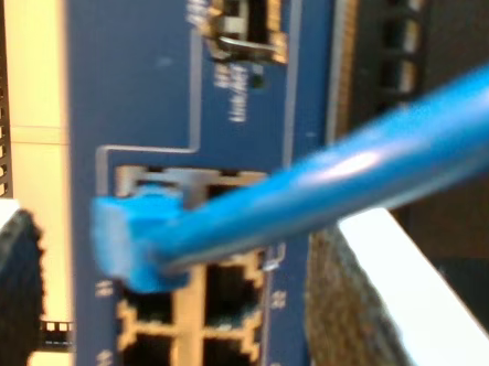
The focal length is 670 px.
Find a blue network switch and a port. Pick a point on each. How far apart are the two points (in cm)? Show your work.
Blue network switch: pixel (184, 111), depth ≈ 11.1 cm
Port: pixel (241, 29), depth ≈ 10.6 cm
Gap in the image plane ≈ 1.5 cm
Depth gap = 11.1 − 10.6 = 0.5 cm
Total distance = √(gap in the image plane² + depth gap²) = √(1.5² + 0.5²) = 1.6 cm
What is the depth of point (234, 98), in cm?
10.9
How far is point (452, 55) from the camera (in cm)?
9.5
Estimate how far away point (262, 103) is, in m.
0.11
